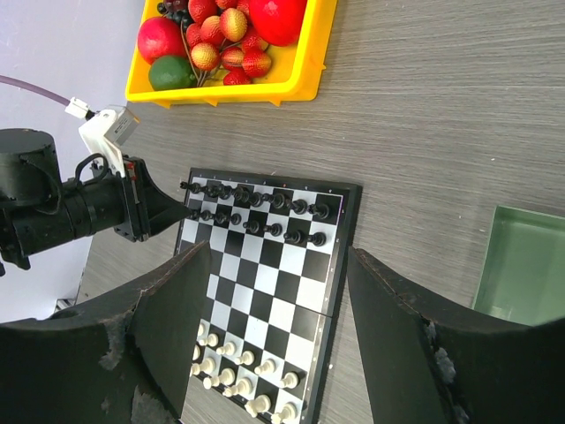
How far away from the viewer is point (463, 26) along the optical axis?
332mm

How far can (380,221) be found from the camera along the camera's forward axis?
1.169 ft

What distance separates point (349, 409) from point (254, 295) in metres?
0.159

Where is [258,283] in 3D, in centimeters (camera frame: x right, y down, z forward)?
(-3.1, 8.6, 41.9)

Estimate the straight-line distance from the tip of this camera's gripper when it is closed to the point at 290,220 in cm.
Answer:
25.4

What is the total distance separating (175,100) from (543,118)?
0.488 meters

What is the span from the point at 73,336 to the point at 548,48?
1.251 ft

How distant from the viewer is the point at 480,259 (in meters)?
0.298

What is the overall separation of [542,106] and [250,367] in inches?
15.52

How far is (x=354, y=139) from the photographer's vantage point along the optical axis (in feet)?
1.266

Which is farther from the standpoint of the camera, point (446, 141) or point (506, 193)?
point (446, 141)

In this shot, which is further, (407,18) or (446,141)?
(407,18)

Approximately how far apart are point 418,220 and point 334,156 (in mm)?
121

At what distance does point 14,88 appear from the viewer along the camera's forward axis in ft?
2.026

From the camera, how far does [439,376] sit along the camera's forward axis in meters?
0.063

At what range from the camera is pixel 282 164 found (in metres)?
0.443

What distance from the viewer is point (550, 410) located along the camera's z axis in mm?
42

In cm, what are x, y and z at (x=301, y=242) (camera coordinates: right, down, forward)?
(2.0, 3.5, 39.0)

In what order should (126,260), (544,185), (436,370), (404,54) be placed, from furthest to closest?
(126,260) → (404,54) → (544,185) → (436,370)

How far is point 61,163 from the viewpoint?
705 millimetres

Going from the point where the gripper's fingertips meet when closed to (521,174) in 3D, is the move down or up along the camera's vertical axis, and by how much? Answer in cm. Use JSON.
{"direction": "up", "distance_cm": 4.9}

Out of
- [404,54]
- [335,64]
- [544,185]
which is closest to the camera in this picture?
[544,185]

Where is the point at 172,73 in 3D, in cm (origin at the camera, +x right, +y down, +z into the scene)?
(-17.1, -21.1, 52.8)

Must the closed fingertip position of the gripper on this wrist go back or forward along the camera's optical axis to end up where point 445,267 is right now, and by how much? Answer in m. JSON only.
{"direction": "forward", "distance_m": 0.165}

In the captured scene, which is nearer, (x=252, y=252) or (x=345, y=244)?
(x=345, y=244)

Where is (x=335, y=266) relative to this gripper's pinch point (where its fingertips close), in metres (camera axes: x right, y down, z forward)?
(0.057, 0.039, 0.215)

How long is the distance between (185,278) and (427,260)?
26.8 cm
